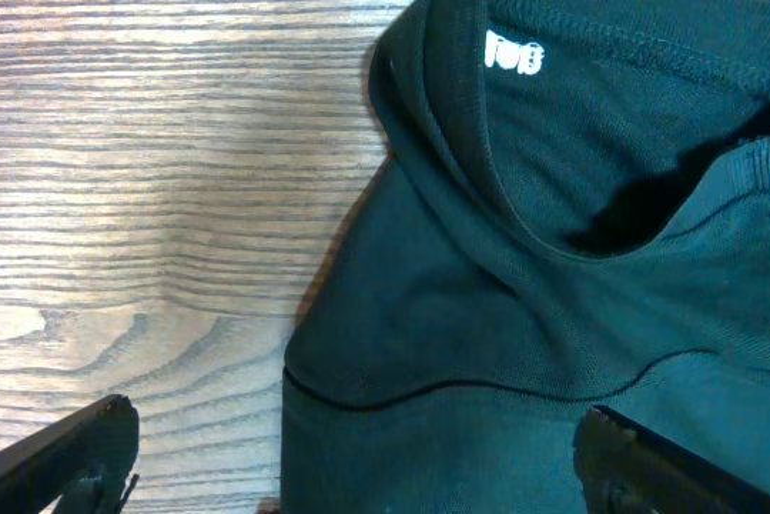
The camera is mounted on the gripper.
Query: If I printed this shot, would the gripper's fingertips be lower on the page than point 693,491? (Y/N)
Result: N.
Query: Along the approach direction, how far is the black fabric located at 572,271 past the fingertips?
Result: 6.0 centimeters.
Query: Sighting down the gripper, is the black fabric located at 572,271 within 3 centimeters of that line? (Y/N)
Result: N.
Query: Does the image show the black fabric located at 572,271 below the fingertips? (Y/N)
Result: N.
